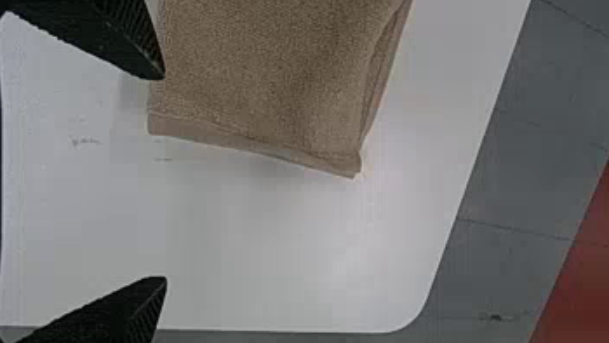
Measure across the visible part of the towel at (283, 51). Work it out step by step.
Real span ≈ 16.3 cm
Edges: (158, 24), (386, 73)
Span in pixels = √((386 − 158)² + (73 − 24)²) = 233 px
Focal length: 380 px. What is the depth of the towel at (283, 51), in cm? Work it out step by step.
Distance from the camera = focal length × real span ÷ span in pixels = 380 × 16.3 ÷ 233 = 26.6 cm
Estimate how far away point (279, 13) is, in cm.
25.7
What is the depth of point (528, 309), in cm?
171.5
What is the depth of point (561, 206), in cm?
160.9
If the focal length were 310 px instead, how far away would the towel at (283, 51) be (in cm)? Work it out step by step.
Distance from the camera = focal length × real span ÷ span in pixels = 310 × 16.3 ÷ 233 = 21.7 cm
